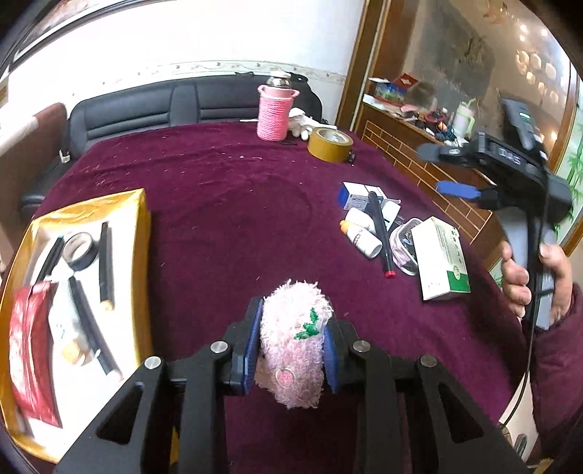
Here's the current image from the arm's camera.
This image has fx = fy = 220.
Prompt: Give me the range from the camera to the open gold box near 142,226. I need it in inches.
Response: 9.0 in.

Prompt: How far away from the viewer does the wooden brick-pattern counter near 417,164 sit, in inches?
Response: 37.4 in.

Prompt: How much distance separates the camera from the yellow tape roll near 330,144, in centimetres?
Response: 47.2 cm.

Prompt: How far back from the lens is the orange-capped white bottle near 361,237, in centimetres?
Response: 29.2 cm.

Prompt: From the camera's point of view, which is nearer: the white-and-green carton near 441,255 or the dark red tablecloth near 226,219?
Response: The white-and-green carton.

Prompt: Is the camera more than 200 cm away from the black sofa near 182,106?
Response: No.

